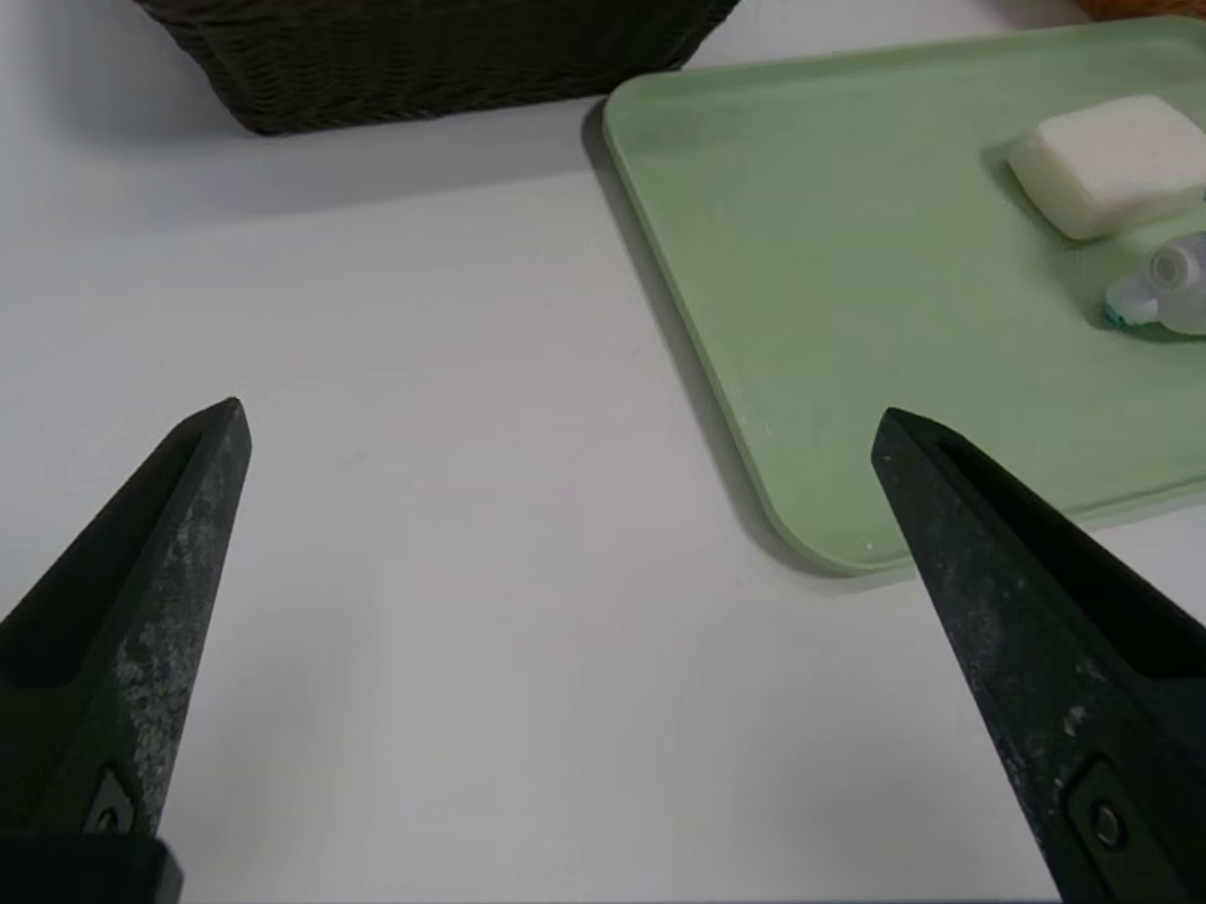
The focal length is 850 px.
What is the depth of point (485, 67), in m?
0.388
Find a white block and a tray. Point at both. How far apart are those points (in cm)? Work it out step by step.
White block: pixel (1116, 161), depth ≈ 39.1 cm
Tray: pixel (883, 289), depth ≈ 38.1 cm
Gap in the image plane ≈ 13.1 cm
Depth gap = 39.1 - 38.1 = 1.0 cm
Straight-line distance = √(gap in the image plane² + depth gap²) = √(13.1² + 1.0²) = 13.1 cm
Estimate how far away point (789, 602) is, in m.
0.310
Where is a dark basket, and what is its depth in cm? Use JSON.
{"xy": [325, 54], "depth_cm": 35.3}
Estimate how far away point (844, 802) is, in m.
0.278
